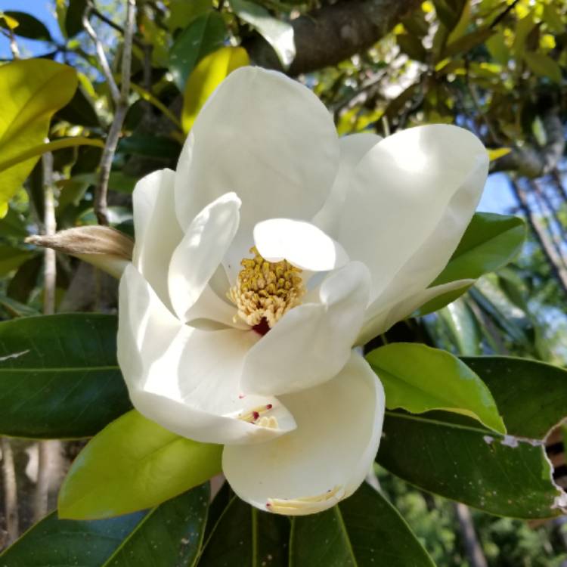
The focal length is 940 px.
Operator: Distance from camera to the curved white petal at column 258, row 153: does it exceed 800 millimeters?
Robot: no
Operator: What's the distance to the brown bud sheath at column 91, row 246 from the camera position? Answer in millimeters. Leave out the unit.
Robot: 447
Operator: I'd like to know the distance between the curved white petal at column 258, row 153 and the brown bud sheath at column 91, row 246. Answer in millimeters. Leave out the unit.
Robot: 103
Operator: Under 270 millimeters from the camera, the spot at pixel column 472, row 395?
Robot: no
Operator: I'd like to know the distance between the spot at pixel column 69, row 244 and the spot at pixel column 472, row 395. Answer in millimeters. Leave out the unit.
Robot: 196
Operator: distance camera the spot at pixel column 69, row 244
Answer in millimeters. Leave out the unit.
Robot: 439
